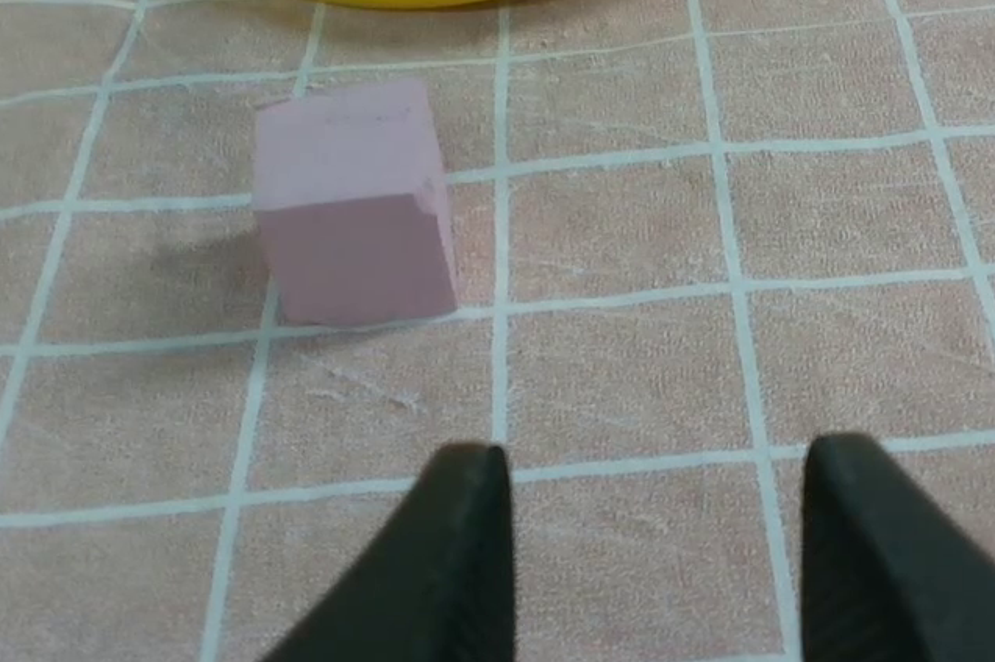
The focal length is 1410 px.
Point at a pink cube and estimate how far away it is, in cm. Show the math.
Position in the image: (350, 189)
Opposite edges: (336, 91), (368, 323)
Size in pixels = sqrt((368 - 336)^2 + (323 - 91)^2) = 234 px
Real size: about 4.7 cm
Distance = focal length * real size / size in pixels = 1410 * 4.7 / 234 = 28.3 cm
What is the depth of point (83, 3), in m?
0.376
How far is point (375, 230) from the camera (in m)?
0.267
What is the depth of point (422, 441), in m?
0.264
